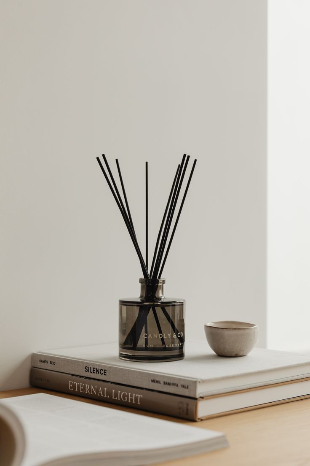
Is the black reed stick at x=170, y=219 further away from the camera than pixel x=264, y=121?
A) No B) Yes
A) No
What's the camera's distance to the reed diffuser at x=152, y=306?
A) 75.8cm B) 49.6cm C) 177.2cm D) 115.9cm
D) 115.9cm
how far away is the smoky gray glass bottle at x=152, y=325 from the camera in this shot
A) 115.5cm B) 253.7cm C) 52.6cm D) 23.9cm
A) 115.5cm
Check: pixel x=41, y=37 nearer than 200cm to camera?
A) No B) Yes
B) Yes
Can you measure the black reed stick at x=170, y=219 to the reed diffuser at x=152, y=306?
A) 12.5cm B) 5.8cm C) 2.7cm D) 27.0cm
A) 12.5cm
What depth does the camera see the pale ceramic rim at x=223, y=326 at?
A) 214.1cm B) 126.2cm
B) 126.2cm
